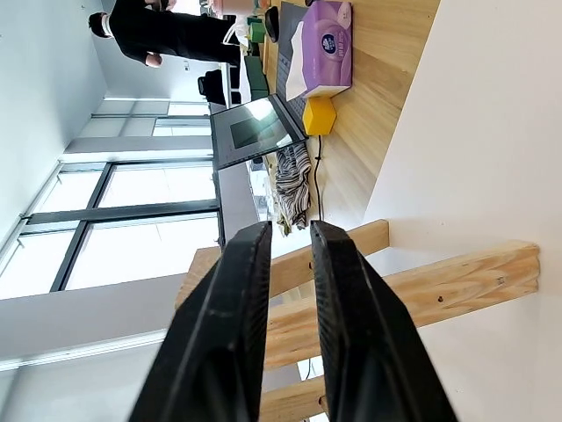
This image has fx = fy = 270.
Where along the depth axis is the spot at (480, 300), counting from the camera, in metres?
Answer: Maybe 0.175 metres.
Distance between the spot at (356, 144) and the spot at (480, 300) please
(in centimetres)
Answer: Straight line: 31.9 centimetres.
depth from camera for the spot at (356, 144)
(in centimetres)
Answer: It's 44.2 centimetres away.
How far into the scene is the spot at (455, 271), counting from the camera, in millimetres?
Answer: 172 millimetres.
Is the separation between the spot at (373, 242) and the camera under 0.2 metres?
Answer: nope
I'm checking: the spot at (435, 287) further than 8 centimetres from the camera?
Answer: yep
